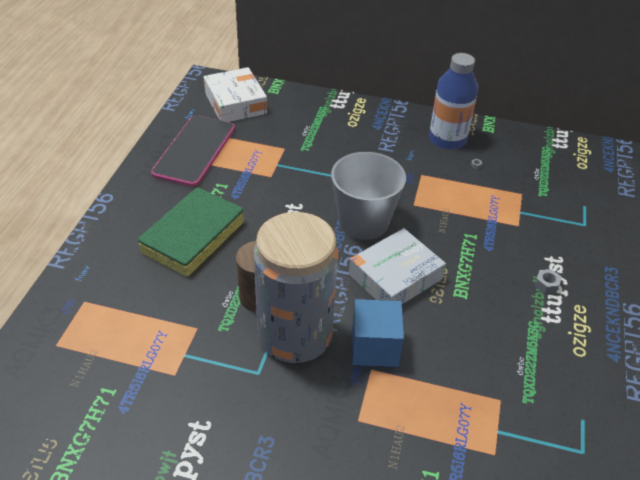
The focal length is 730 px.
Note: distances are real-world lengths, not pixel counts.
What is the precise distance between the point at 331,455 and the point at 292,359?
0.361ft

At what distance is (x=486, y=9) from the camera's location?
1.224 meters

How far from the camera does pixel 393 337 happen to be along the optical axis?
0.736 m

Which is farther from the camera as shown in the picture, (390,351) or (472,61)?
(472,61)

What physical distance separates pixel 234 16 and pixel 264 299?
2042 millimetres

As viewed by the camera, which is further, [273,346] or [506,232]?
[506,232]

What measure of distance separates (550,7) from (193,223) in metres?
0.716

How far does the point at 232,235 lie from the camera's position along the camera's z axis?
900mm

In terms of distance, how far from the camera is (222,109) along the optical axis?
1045 mm

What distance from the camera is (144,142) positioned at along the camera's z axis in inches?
40.34

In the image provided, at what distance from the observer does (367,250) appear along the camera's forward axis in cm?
85.0

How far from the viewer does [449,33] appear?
1.271m

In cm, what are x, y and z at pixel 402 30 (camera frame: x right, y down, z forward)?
(14.6, -37.2, 129.0)

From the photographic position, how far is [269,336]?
0.745m

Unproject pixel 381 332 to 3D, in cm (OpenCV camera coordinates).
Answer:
(6.3, 9.4, 74.0)

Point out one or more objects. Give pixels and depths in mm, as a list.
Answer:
- nut (546,285): 840 mm

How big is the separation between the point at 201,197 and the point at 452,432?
0.418 meters
